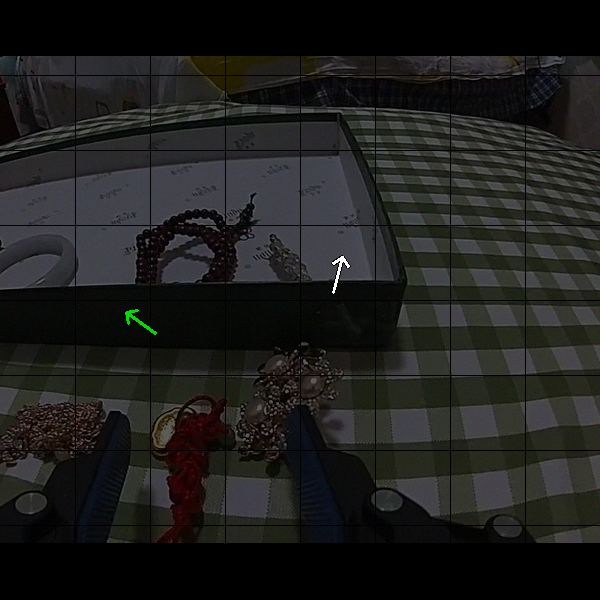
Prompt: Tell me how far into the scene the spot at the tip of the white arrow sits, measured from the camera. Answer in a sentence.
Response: It's about 224 millimeters away.

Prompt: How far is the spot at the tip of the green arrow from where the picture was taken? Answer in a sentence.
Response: The camera is 161 millimeters from the spot at the tip of the green arrow.

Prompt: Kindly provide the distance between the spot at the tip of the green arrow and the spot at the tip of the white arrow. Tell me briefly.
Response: Just about 115 millimeters.

